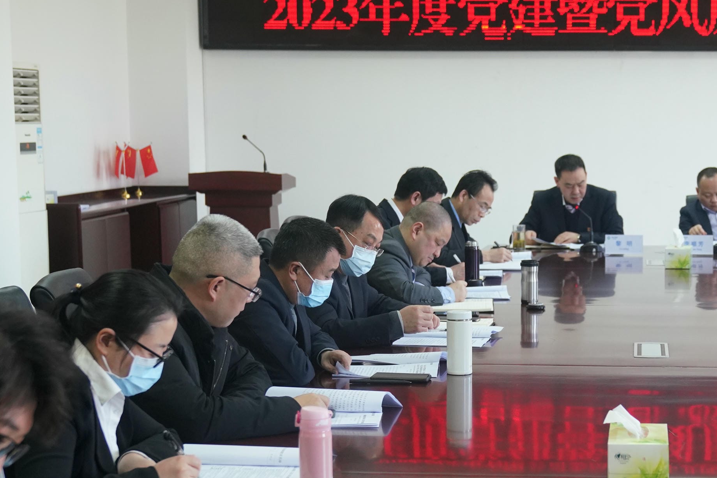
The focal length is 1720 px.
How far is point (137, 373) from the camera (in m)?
3.483
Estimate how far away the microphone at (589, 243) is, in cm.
945.8
